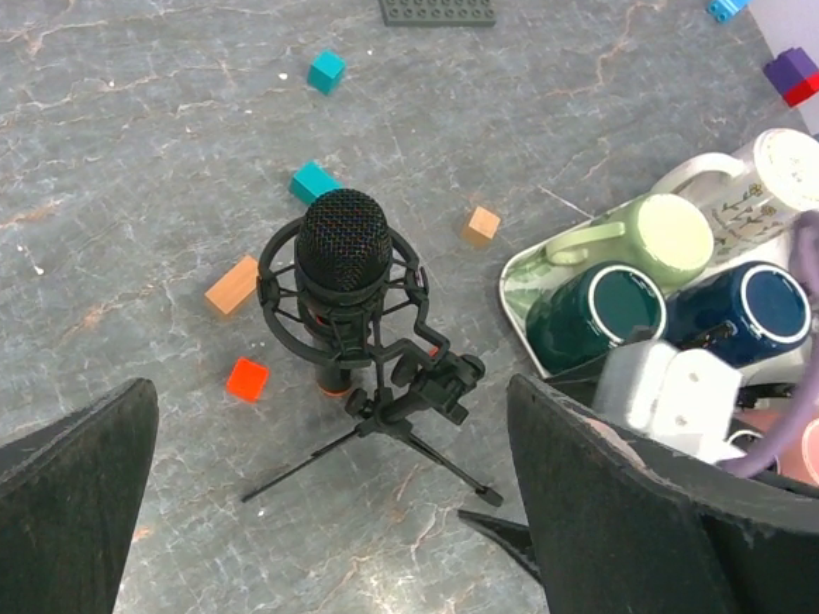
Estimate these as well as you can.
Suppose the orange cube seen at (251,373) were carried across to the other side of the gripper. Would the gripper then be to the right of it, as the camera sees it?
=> no
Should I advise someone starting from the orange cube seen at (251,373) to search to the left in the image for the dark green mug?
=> no
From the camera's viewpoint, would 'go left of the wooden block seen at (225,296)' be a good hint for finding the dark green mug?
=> no
